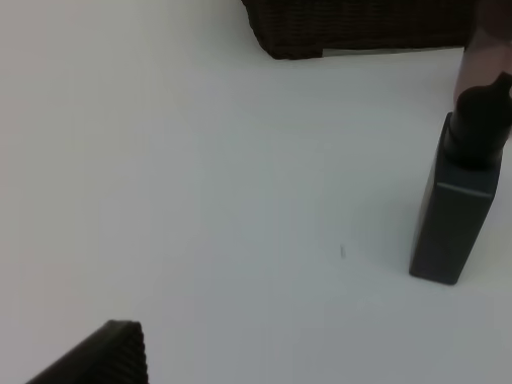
**Let's figure out how wide the pump bottle is.
[1] 6.5 cm [2] 1.0 cm [3] 3.5 cm [4] 1.9 cm**
[3]

**Estimate how far the pump bottle at (460, 203) lies from the cup at (511, 52) in the physical scene.
[1] 14.6 cm [2] 21.6 cm**
[1]

